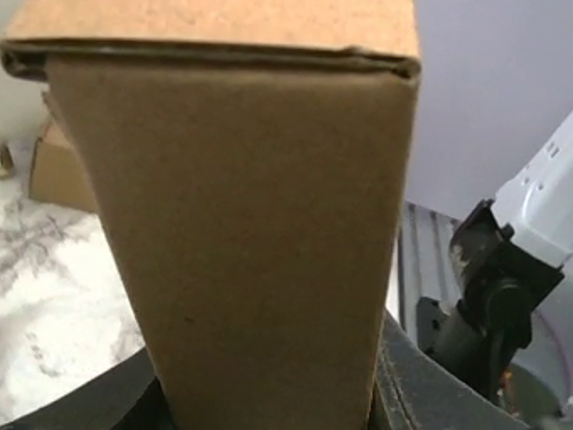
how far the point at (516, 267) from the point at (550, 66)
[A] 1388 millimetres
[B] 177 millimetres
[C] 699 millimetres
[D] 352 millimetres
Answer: [D]
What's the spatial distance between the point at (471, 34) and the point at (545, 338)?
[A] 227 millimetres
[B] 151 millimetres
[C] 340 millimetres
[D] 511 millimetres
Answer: [C]
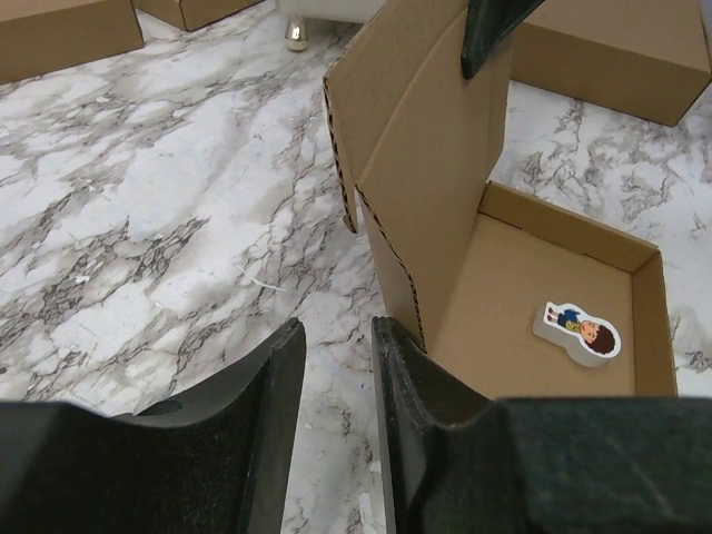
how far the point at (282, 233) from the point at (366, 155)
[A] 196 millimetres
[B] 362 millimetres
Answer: [A]
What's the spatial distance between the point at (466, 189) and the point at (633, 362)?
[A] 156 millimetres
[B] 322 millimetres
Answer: [A]
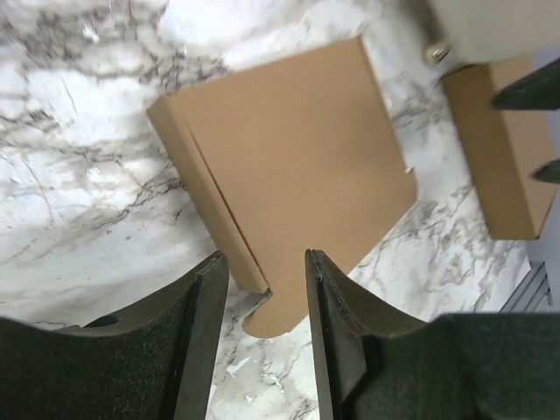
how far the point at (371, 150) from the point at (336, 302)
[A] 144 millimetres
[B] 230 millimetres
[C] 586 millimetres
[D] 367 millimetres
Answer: [B]
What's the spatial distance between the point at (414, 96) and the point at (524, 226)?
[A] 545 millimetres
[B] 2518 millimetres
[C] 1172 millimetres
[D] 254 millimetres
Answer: [D]
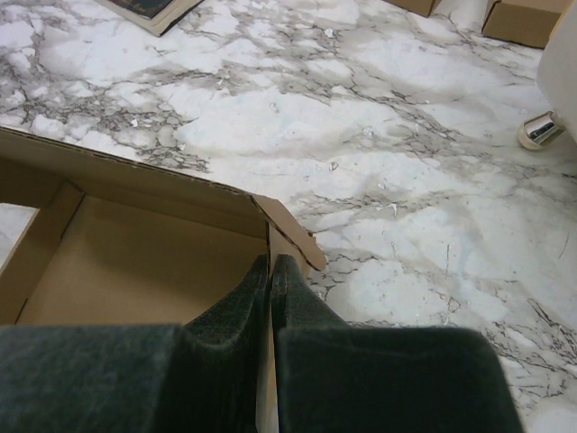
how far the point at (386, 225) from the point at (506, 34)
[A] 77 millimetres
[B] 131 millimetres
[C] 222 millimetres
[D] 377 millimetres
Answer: [C]
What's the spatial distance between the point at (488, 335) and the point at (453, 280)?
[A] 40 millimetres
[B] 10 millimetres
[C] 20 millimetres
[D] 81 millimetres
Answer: [A]
